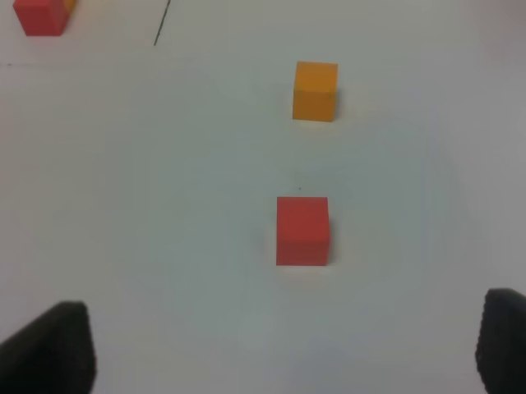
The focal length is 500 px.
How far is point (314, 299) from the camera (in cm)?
38.3
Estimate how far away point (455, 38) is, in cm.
60.2
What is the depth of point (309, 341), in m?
0.362
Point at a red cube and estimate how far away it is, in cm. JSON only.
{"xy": [301, 230], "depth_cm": 37.2}
